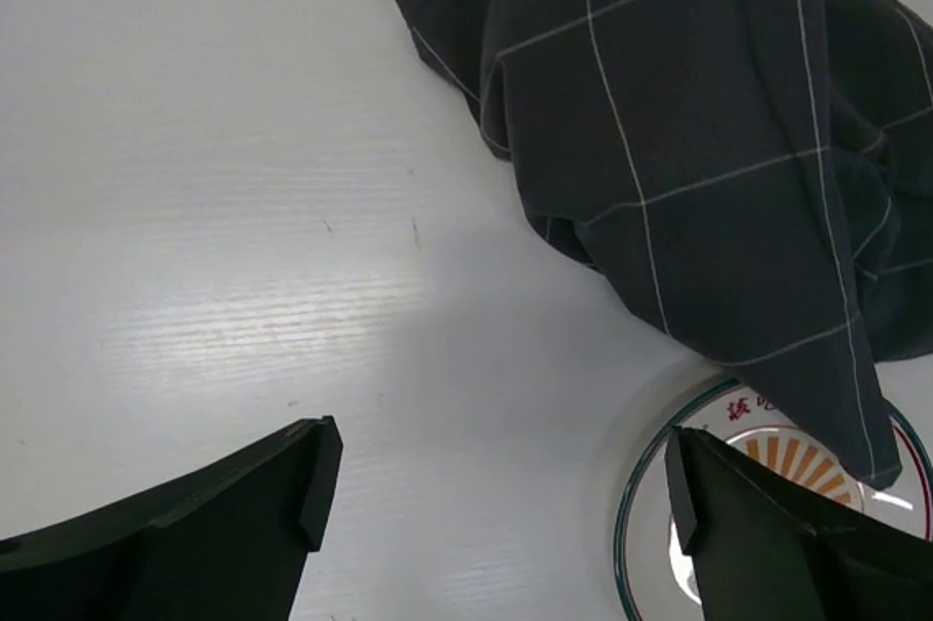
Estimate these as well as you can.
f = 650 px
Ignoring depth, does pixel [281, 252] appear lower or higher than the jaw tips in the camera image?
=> higher
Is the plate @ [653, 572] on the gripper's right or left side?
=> right
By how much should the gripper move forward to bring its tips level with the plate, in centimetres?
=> 6.7 cm
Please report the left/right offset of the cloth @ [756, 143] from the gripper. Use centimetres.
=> 11.0 cm right
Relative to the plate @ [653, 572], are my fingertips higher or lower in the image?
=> higher
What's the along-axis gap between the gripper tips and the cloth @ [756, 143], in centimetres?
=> 18.4 cm
